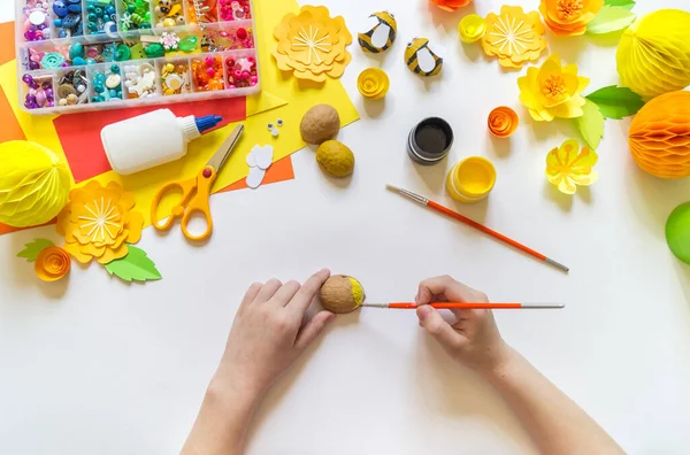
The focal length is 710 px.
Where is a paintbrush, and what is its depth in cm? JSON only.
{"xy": [465, 305], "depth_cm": 57.7}
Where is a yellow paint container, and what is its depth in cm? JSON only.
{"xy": [472, 179], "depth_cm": 62.7}
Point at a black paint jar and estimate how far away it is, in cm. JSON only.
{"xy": [430, 140], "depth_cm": 62.2}
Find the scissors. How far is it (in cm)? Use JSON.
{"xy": [194, 192], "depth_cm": 62.6}
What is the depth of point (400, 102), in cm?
64.5
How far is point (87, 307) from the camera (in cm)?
61.7
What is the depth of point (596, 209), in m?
0.639
